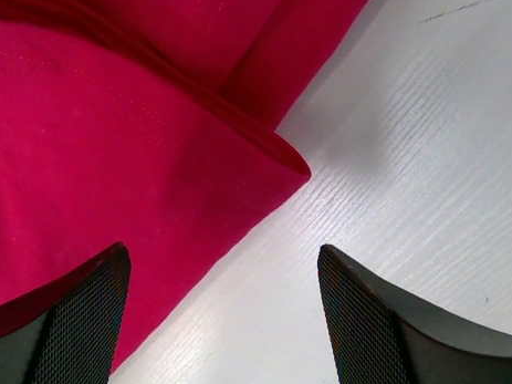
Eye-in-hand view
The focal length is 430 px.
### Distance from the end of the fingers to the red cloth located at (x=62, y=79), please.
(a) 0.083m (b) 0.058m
a

